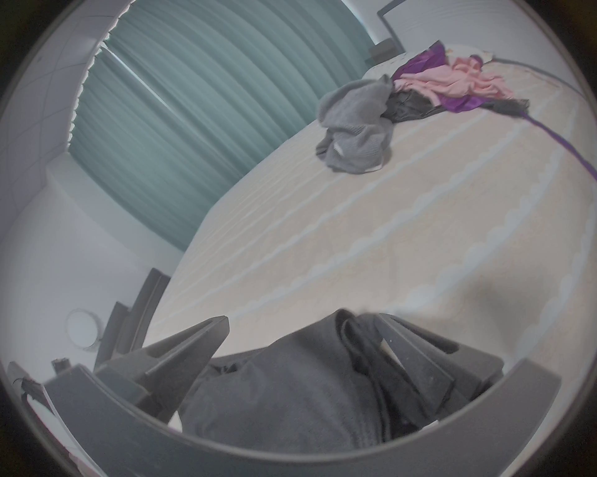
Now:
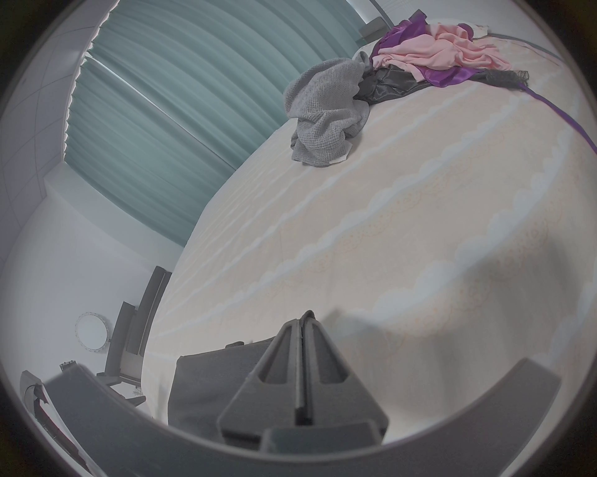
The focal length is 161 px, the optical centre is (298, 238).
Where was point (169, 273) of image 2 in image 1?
[166, 276]
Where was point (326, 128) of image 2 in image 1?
[366, 140]
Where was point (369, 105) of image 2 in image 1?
[392, 123]
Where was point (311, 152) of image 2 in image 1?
[348, 160]
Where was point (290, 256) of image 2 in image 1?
[342, 249]
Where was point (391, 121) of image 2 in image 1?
[416, 139]
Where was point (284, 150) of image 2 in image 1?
[306, 158]
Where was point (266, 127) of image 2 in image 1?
[274, 138]
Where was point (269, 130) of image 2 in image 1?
[276, 141]
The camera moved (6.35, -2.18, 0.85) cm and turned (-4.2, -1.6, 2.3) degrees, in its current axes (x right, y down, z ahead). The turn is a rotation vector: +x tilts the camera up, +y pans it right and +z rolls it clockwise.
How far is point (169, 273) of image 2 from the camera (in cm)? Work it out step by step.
Match in image 1: (166, 276)
Lens distortion: too large to triangulate
Depth by eye ≈ 186.4 cm
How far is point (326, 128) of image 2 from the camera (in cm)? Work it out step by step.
Match in image 1: (366, 140)
Lens distortion: too large to triangulate
Depth by eye ≈ 17.8 cm
